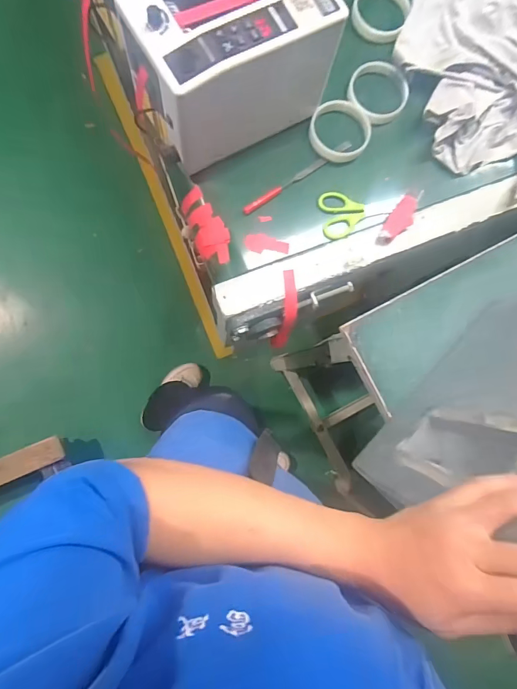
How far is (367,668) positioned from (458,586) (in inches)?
2.57

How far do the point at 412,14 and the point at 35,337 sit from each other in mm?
1372

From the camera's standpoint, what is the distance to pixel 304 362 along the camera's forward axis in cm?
121.1

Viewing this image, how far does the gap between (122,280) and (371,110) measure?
128.1 cm

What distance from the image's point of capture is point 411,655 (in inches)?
8.59

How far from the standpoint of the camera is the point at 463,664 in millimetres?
382

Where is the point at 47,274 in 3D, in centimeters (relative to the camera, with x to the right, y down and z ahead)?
(-82.9, -27.5, 154.9)

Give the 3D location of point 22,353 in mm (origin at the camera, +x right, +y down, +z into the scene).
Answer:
(-823, 32, 1370)

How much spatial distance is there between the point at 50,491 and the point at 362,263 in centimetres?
44.4

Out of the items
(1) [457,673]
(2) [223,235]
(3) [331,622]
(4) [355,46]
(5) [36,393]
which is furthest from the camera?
(5) [36,393]

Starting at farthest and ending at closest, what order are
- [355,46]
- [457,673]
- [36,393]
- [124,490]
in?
[36,393]
[355,46]
[457,673]
[124,490]

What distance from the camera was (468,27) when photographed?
0.558 m

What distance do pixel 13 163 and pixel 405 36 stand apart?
4.503 feet

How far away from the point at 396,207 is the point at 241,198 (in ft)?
0.698

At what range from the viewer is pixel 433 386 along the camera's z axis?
51.0 cm

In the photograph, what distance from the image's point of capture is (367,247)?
0.537 metres

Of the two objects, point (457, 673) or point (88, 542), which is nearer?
point (88, 542)

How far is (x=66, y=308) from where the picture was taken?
1582mm

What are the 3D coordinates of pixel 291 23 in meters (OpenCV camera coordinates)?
(0.034, -0.329, 0.406)

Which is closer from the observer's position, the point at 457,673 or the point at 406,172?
the point at 457,673

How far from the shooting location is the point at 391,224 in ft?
1.757

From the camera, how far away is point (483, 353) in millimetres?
483

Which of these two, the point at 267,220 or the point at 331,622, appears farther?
the point at 267,220
